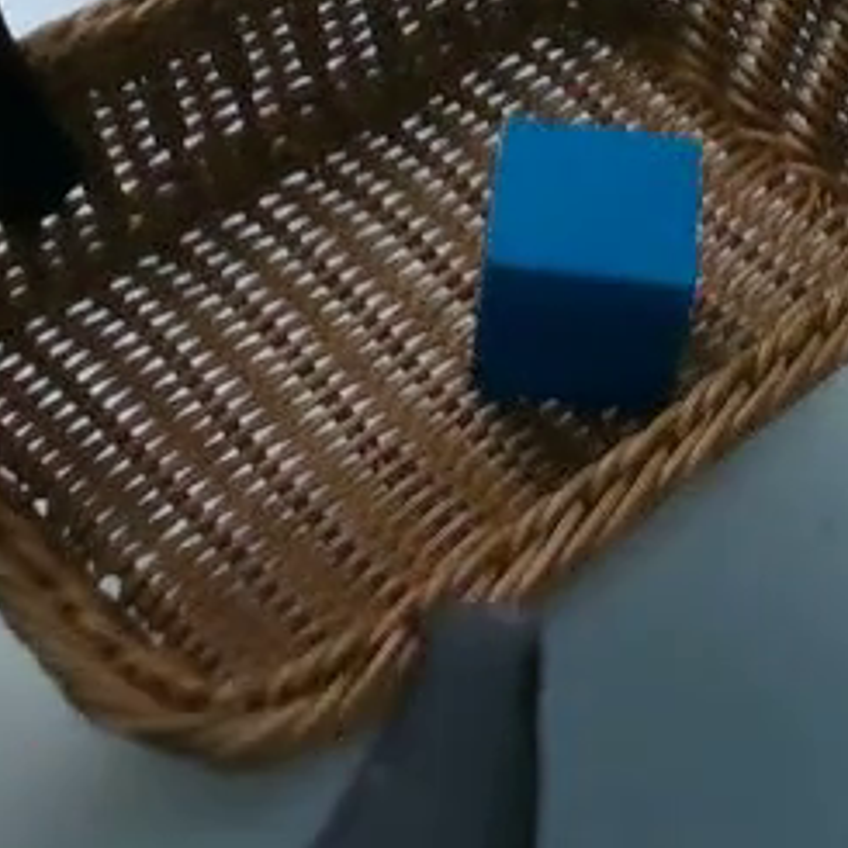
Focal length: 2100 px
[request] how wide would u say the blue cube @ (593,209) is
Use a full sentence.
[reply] Width-wise, the blue cube @ (593,209) comes in at 5.2 centimetres.
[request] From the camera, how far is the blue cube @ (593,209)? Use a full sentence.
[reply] Looking through the camera, the blue cube @ (593,209) is about 53.5 centimetres away.
